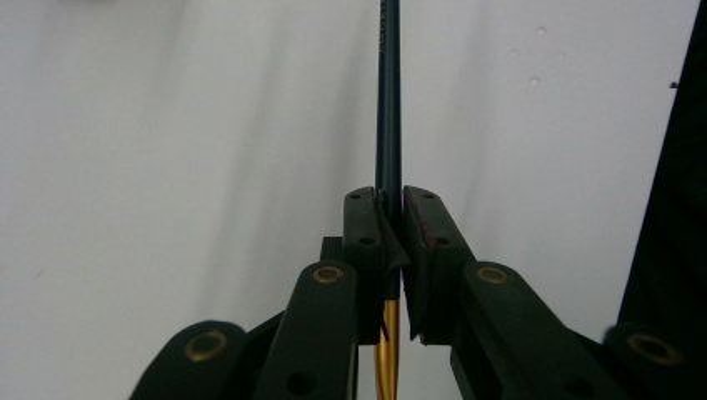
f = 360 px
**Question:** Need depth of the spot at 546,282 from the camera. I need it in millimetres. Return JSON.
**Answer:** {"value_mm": 157}

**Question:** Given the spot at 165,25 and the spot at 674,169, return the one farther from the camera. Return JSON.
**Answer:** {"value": "spot at 165,25"}

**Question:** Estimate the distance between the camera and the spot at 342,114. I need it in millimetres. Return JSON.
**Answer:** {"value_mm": 175}

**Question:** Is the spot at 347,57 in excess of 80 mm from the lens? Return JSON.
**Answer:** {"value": true}

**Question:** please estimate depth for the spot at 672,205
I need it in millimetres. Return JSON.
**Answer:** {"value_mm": 176}

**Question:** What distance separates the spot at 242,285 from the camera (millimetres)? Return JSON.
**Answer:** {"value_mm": 180}

